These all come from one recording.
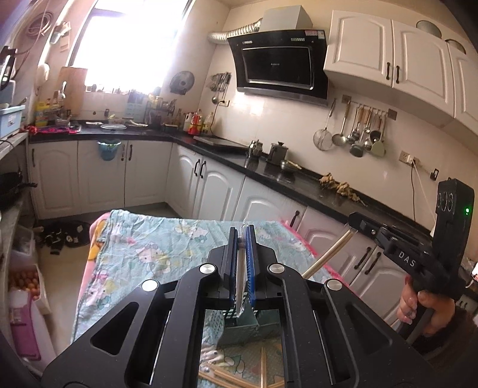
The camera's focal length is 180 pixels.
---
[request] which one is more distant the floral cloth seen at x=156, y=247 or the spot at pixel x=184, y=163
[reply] The spot at pixel x=184, y=163.
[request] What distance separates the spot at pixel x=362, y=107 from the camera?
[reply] Approx. 1.00 meters.
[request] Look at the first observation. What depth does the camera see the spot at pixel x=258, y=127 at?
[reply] Approx. 1.60 meters.
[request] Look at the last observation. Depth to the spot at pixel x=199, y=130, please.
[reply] Approx. 1.80 meters.
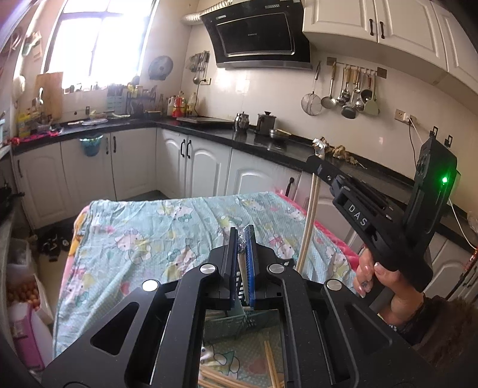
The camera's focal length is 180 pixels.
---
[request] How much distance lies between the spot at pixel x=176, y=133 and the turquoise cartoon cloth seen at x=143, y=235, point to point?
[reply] Approx. 0.98 meters.
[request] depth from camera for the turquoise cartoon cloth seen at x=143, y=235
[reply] Approx. 0.44 meters.
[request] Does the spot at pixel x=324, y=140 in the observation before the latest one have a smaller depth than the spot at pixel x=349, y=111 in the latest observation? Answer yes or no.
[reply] No.
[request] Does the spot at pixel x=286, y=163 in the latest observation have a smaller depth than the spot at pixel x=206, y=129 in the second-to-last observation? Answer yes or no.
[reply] Yes.
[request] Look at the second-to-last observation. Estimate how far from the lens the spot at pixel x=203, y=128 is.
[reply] Approx. 1.85 meters.
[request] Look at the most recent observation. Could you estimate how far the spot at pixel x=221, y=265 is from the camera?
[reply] Approx. 0.08 meters.
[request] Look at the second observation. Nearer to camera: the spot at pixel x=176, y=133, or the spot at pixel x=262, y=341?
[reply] The spot at pixel x=262, y=341.
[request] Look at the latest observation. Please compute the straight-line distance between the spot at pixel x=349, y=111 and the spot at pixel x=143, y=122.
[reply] Approx. 1.53 meters.
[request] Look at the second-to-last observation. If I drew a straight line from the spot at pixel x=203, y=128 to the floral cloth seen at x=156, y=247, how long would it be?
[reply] Approx. 1.60 meters.
